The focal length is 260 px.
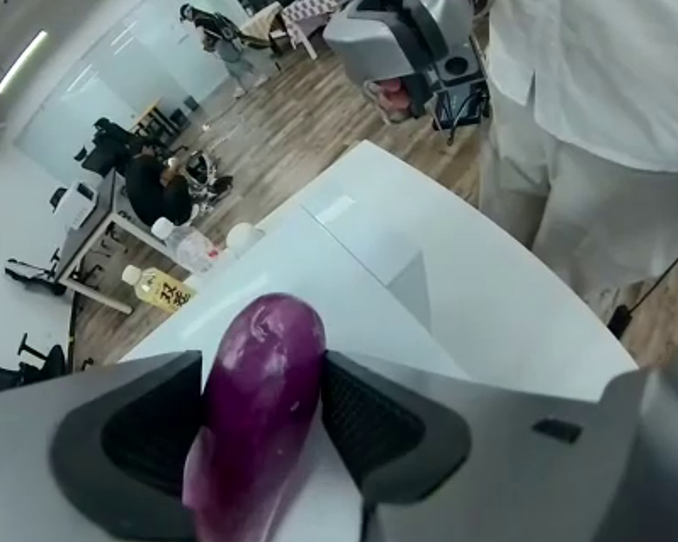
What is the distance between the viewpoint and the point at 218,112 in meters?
3.140

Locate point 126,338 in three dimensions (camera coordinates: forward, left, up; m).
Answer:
(1.806, 1.859, -0.704)

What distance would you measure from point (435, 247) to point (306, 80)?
303.1 centimetres

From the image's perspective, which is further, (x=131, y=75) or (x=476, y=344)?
(x=131, y=75)

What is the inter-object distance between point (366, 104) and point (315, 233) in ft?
7.249

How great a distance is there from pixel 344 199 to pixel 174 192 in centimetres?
206.6

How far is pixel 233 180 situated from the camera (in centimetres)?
214.0

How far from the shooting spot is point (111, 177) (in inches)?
65.09

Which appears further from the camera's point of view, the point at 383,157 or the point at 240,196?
the point at 240,196

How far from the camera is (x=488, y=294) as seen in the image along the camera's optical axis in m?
0.354

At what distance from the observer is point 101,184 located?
1.734 m

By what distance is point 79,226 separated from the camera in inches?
56.87

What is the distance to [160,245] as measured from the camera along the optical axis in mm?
1687

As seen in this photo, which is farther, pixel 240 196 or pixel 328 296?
pixel 240 196

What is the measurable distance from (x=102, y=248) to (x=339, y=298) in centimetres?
416.4

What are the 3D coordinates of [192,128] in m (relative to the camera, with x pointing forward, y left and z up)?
(3.318, 2.306, 2.352)

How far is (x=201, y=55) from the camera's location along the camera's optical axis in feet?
11.352
